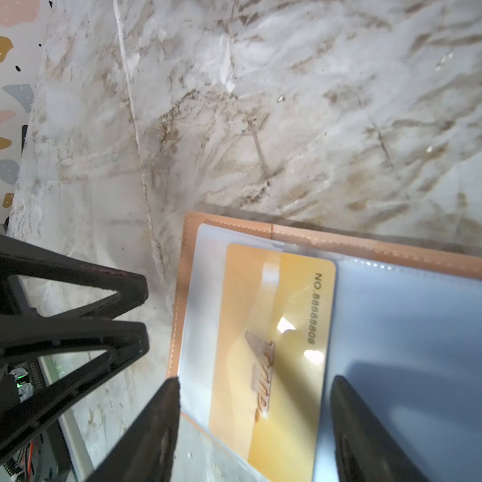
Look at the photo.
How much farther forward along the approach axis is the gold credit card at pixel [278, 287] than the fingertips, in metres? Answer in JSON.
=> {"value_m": 0.034}
